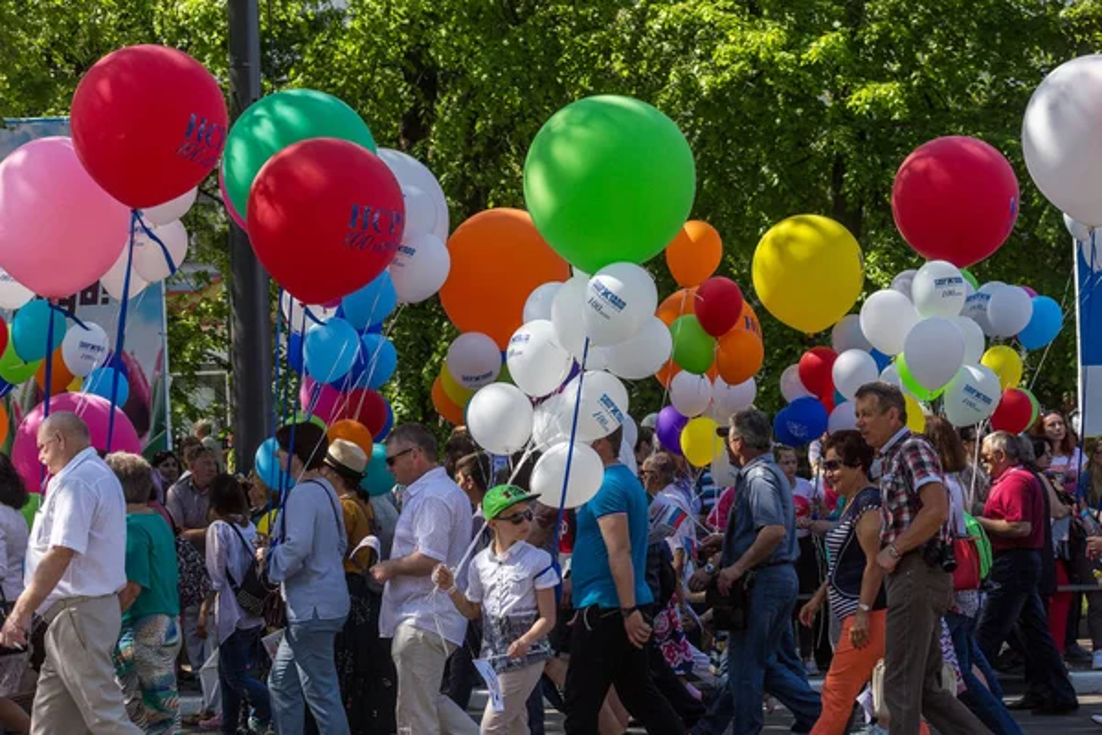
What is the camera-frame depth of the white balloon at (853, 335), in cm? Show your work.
Edge pixels: (831, 346), (872, 346)
Actual size across the view ≈ 28.9 cm
Size in the image = 872 - 831 = 41 px
Focal length ≈ 1920 px
Distance = focal length · actual size / size in the image = 1920 · 28.9 / 41 = 1353.4 cm
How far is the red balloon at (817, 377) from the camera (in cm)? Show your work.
Edge pixels: (820, 345), (820, 399)
Actual size across the view ≈ 39.4 cm
Size in the image = 399 - 345 = 54 px
Distance = focal length · actual size / size in the image = 1920 · 39.4 / 54 = 1400.9 cm
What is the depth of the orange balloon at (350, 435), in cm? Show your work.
Edge pixels: (327, 427), (373, 445)
Actual size across the view ≈ 27.1 cm
Size in the image = √((373 - 327)² + (445 - 427)²) = 49 px
Distance = focal length · actual size / size in the image = 1920 · 27.1 / 49 = 1061.9 cm
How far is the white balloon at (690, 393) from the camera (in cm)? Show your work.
Edge pixels: (688, 372), (688, 417)
Actual size across the view ≈ 31.6 cm
Size in the image = 417 - 372 = 45 px
Distance = focal length · actual size / size in the image = 1920 · 31.6 / 45 = 1348.3 cm
